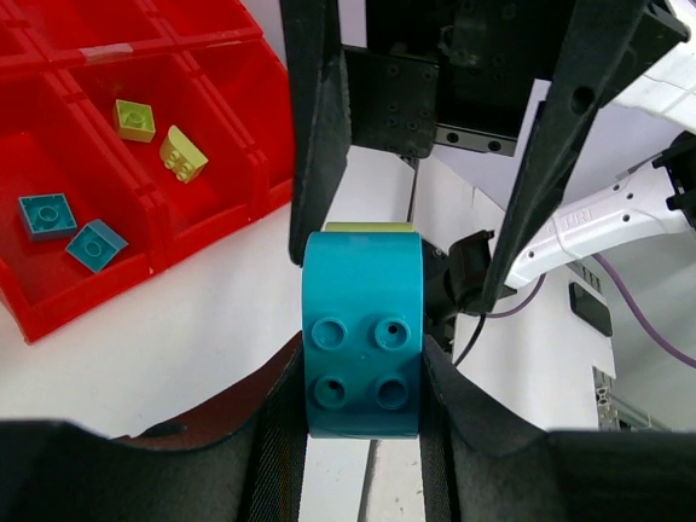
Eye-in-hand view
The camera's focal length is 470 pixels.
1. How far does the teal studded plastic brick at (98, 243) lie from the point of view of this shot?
39.0 centimeters.
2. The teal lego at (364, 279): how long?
5.5 centimeters.
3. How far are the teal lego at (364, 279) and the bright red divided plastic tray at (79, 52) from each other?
40.1 centimeters.
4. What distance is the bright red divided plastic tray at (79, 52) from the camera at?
37.8 centimeters.
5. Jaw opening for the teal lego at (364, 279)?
3.0 centimeters.
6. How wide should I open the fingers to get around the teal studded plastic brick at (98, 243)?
3.7 centimeters.
